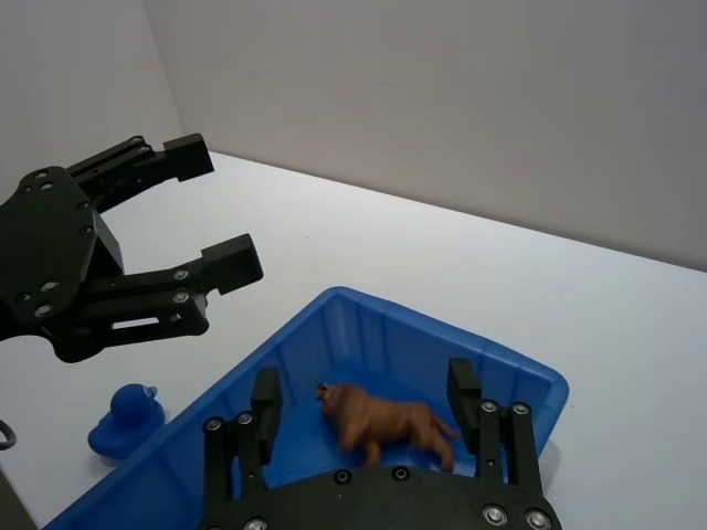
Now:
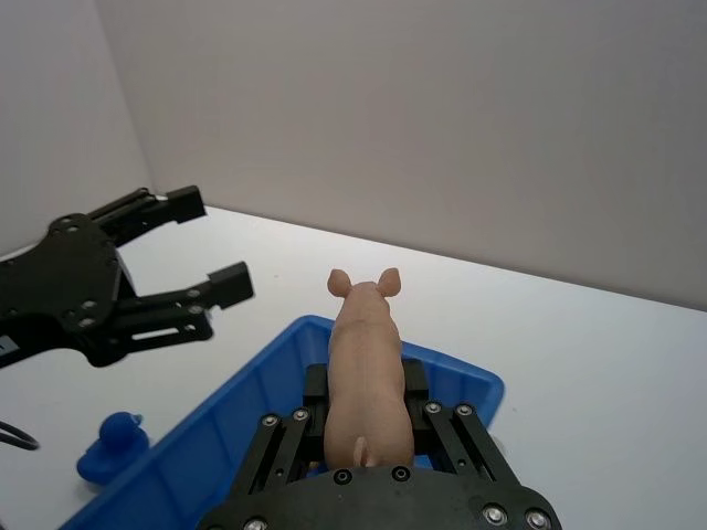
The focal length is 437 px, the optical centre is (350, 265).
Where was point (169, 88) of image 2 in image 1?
[198, 29]
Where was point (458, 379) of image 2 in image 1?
[512, 374]
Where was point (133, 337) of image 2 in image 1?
[111, 326]
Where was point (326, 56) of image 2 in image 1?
out of view
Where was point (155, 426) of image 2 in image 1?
[172, 397]
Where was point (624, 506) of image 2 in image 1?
out of view
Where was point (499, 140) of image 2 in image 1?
[573, 85]
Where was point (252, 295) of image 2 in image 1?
[261, 276]
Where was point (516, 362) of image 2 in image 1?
[576, 349]
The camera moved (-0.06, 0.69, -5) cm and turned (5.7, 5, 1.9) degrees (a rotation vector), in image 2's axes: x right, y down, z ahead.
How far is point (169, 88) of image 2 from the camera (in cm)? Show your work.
Match in image 1: (198, 29)
Lens distortion: small
With the camera's turn undone = (198, 29) rotated by (-5.7, -5, -1.9) degrees = (155, 81)
Parallax in x = 155 - 169 = -14 px
Pixels from centre = 155 - 350 = -195 px
Depth = (focal length * move right - pixels from centre * move ahead) / parallax = (437 * (-0.06) - (-195) * (-5)) / (-14) = (-26.22 - 975) / (-14) = -1001.22 / (-14) = 71.5 cm
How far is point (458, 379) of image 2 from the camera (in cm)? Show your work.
Match in image 1: (512, 374)
Lens distortion: small
With the camera's turn undone = (512, 374) rotated by (-5.7, -5, -1.9) degrees = (478, 413)
Parallax in y = 413 - 379 = 34 px
Pixels from centre = 413 - 265 = 148 px
Depth = (focal length * move down - pixels from centre * move ahead) / parallax = (437 * 0.69 - 148 * (-5)) / 34 = (301.53 - (-740)) / 34 = 1041.53 / 34 = 30.6 cm
